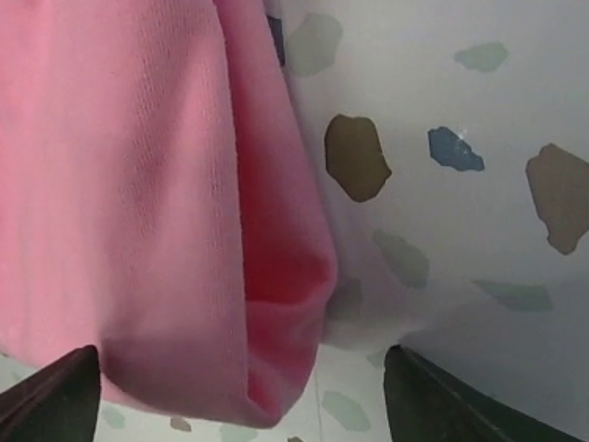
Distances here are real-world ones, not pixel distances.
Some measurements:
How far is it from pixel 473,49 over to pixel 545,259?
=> 4.2 cm
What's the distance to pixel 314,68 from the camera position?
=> 12.9 cm
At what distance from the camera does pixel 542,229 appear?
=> 12.0 cm
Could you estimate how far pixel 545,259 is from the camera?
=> 12.2 cm
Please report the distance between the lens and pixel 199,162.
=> 11.5 cm
